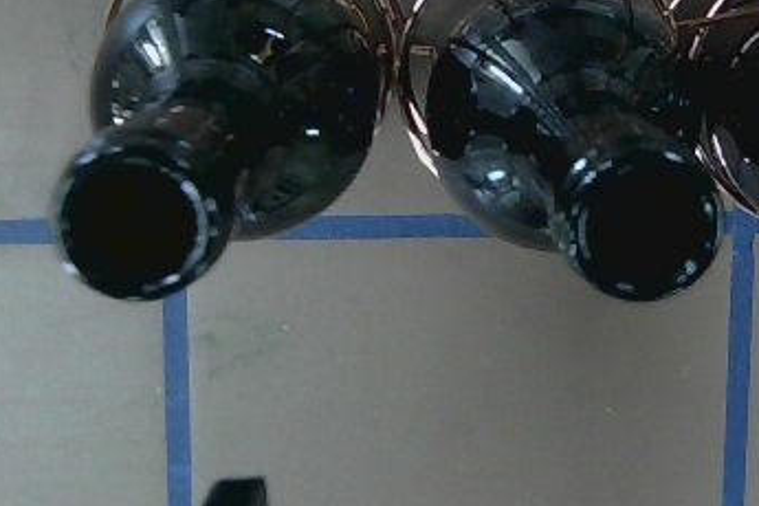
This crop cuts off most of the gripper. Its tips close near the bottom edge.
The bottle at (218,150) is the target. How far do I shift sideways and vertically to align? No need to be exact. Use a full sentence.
Lining the jaws up with the bottle at (218,150) requires a translation of 0.06 m to the left and 0.05 m up.
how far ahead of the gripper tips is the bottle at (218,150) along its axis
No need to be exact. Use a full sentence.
The gripper's remaining advance to be level with the bottle at (218,150) is 0.02 m.
